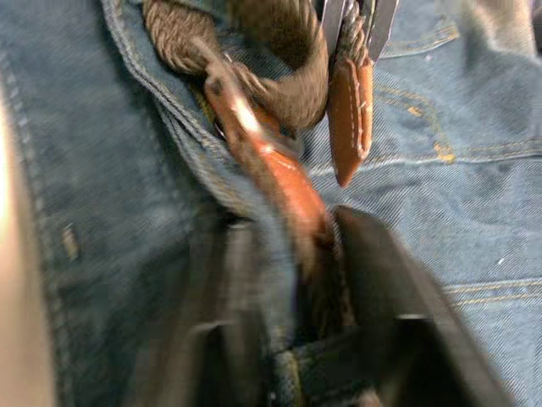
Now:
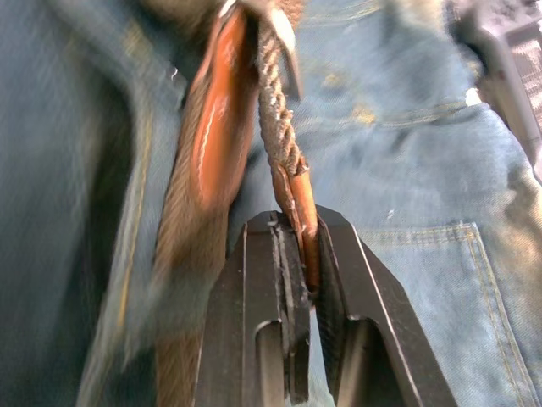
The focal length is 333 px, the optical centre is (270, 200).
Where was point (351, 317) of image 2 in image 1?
on the gripper
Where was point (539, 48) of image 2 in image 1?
out of view
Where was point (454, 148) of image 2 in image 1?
out of view
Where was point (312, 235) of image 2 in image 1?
moved
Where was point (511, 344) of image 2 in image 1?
out of view
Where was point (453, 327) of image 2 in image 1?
out of view
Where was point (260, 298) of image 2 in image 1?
moved
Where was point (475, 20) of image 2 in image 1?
out of view
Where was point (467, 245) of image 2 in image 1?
out of view
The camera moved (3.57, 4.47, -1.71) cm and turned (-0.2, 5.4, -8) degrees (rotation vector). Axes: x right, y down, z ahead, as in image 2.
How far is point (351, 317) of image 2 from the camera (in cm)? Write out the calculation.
Same point in image 1: it moves with the camera, so can't triangulate
Depth ≈ 5.9 cm
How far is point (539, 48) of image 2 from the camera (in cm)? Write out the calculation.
Same point in image 1: out of view, so can't triangulate
Depth ≈ 32.2 cm
